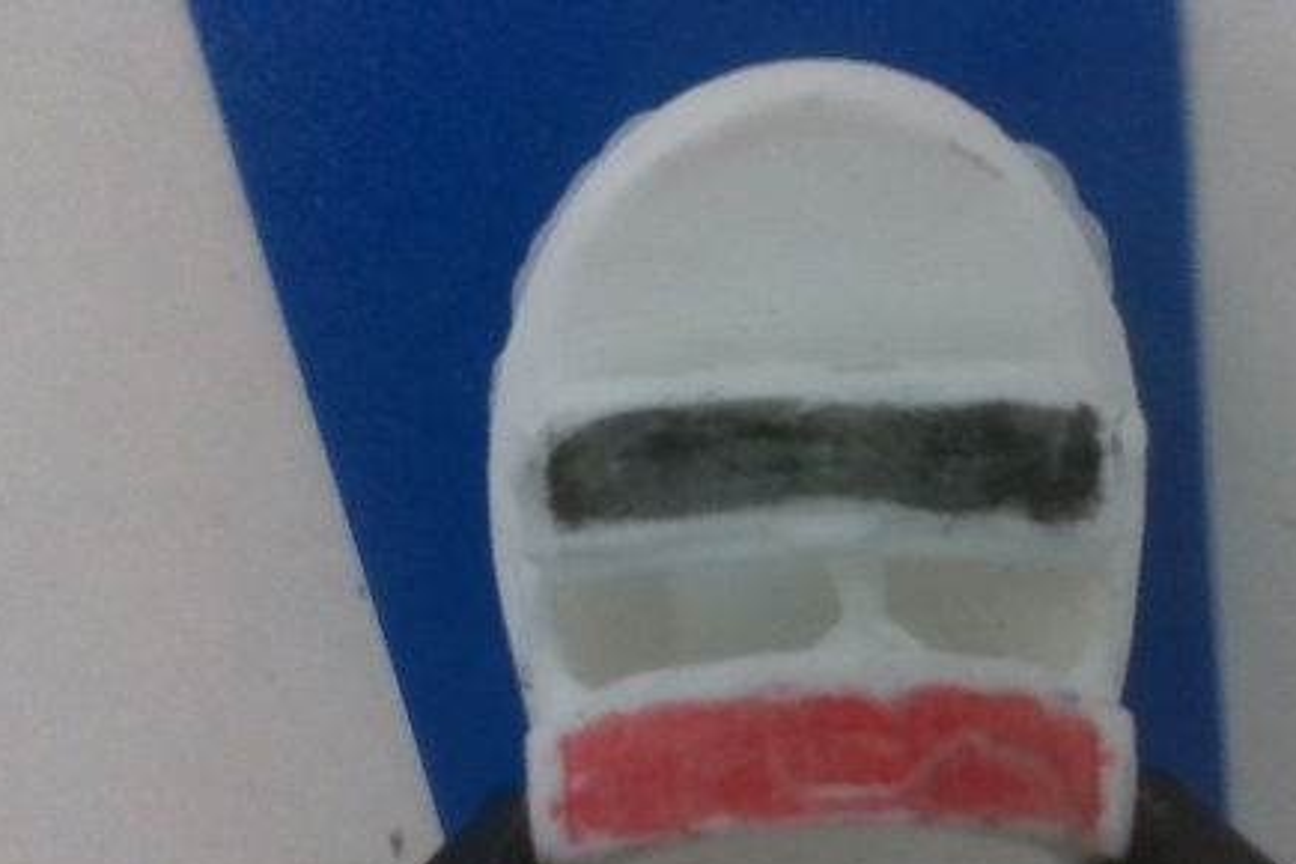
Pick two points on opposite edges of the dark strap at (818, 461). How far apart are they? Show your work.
Actual span ≈ 4.0 cm
Opposite edges: (540, 468), (1103, 455)
Span in pixels = sqrt((1103 - 540)^2 + (468 - 455)^2) = 563 px
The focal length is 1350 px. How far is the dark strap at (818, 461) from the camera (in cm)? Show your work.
Depth = focal length * actual span / span in pixels = 1350 * 4.0 / 563 = 9.6 cm
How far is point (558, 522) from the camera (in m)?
0.095
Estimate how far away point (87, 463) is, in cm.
14.6
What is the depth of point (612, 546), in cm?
9.4
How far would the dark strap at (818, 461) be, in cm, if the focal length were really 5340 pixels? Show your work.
Depth = focal length * actual span / span in pixels = 5340 * 4.0 / 563 = 37.9 cm
